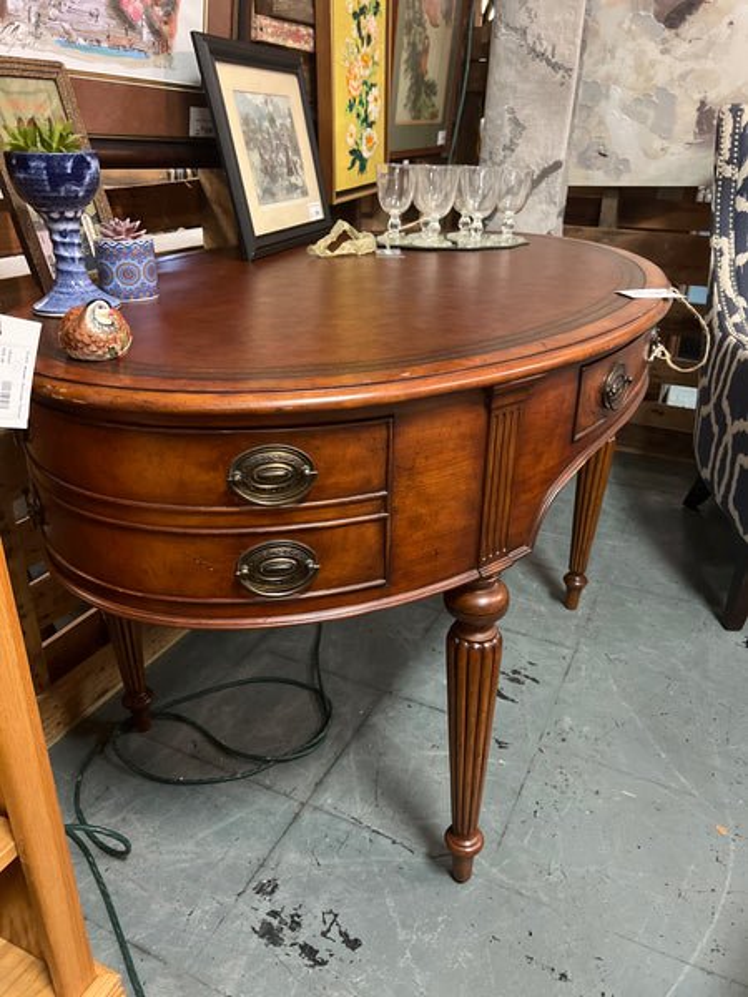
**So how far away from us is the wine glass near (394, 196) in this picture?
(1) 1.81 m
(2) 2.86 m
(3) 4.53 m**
(1)

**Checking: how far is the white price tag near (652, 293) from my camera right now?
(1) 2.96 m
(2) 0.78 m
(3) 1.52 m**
(3)

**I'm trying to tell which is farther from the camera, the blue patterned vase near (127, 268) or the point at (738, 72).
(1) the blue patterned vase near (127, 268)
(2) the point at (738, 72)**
(2)

